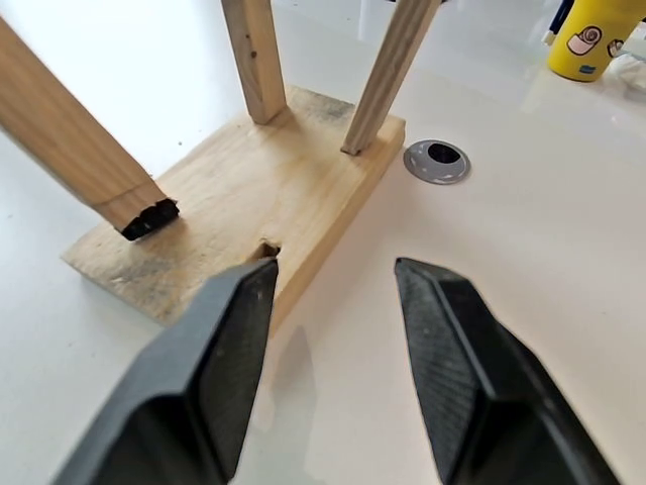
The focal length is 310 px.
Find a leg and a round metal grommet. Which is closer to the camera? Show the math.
Leg: pixel (265, 80), depth ≈ 22.6 cm
Round metal grommet: pixel (434, 161), depth ≈ 27.3 cm
Depths: 22.6 < 27.3
Closer: leg
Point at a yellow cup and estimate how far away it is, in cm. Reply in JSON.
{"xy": [593, 34], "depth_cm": 34.3}
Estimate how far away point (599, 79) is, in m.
0.390
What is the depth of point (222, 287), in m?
0.072
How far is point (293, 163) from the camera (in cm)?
22.1
